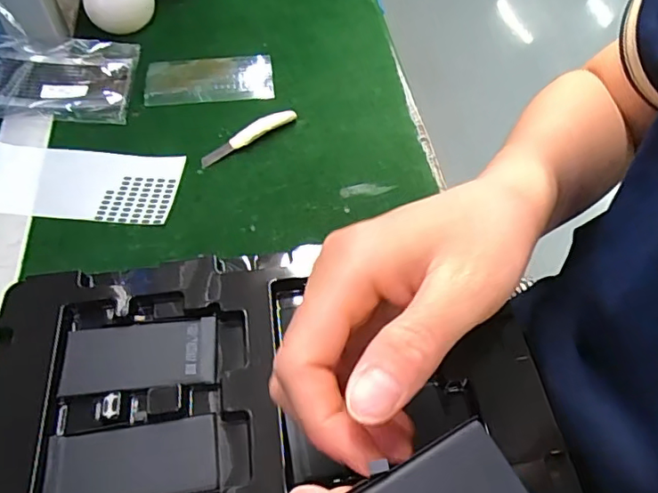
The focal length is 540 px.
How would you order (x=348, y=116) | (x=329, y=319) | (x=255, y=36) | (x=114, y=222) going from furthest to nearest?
(x=255, y=36) > (x=348, y=116) > (x=114, y=222) > (x=329, y=319)

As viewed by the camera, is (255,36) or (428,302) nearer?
(428,302)

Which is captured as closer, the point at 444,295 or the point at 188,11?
the point at 444,295

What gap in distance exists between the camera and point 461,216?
0.637ft

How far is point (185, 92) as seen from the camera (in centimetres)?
47.4

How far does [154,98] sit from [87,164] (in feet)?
0.315

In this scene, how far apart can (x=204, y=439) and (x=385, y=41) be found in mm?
399

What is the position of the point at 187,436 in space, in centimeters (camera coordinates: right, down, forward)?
(-6.7, 9.1, 25.8)

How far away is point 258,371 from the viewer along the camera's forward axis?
271mm

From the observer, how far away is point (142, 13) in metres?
0.508

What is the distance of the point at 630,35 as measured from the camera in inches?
12.66

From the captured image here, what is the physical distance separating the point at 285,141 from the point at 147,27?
0.195 metres

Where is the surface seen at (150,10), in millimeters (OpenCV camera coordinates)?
(-168, -223, 512)

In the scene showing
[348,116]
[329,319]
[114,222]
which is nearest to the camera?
[329,319]

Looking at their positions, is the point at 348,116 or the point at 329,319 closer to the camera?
the point at 329,319

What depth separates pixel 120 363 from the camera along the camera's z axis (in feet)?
0.917

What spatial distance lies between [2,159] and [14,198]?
0.133 feet

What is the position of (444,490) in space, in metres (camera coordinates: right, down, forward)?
(0.033, 0.070, 0.154)

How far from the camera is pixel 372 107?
1.500 feet

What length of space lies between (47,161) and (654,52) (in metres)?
0.413

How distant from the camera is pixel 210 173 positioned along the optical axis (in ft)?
1.345

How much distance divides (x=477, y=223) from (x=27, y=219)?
0.322 m

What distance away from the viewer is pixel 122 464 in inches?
9.88
